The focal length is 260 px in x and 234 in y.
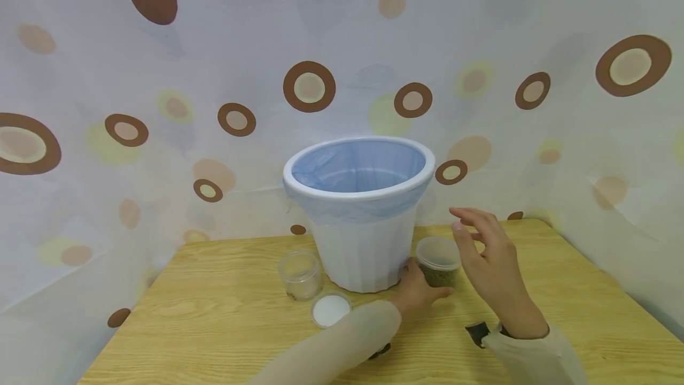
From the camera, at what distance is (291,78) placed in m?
0.495

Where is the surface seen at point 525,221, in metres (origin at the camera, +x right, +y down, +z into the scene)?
(0.505, 0.083, 0.704)

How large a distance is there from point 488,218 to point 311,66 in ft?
1.341

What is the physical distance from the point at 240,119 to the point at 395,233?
381 mm

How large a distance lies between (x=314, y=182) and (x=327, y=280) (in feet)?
0.791

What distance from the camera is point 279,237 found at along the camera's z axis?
0.728 metres

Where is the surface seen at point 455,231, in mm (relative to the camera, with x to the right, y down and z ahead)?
(148, 52, 328)

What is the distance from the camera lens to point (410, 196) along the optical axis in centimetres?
40.3

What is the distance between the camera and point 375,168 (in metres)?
0.581

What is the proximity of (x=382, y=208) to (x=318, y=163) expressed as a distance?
219mm

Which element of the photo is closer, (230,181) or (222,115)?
(222,115)

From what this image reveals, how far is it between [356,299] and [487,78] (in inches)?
21.39

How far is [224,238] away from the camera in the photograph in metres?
0.745

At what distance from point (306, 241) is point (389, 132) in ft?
1.202

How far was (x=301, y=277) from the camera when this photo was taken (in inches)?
22.09

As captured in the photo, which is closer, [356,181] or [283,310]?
[283,310]

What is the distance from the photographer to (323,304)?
536 mm

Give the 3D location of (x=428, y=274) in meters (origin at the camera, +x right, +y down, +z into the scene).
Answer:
(0.182, 0.176, 0.518)

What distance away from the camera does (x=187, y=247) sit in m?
0.746

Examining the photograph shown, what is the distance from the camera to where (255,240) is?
72.9 centimetres
